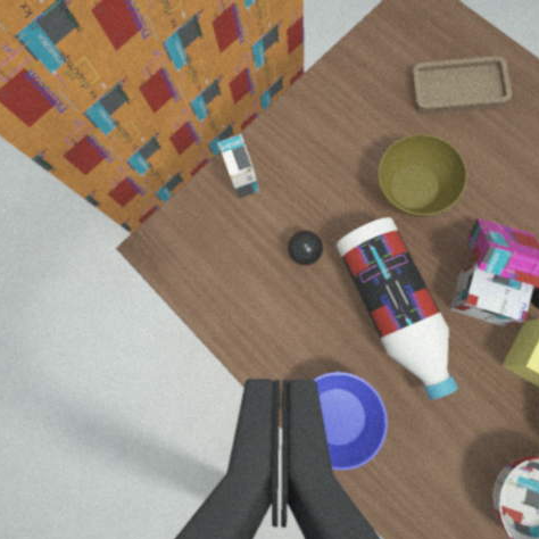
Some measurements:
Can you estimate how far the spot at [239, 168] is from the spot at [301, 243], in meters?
0.104 m
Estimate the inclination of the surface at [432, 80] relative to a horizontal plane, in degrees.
0°
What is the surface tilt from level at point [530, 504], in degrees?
0°
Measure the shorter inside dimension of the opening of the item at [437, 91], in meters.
0.049 m
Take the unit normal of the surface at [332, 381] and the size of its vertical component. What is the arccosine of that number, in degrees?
62°
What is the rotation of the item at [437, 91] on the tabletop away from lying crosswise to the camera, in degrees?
2°
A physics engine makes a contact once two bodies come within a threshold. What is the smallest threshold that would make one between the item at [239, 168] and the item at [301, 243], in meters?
0.074 m
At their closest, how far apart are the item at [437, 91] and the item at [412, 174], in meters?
0.056 m
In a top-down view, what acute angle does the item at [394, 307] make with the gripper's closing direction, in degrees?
66°
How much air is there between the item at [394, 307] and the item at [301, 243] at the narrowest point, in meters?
0.015 m
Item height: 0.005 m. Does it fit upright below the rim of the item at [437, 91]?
Yes
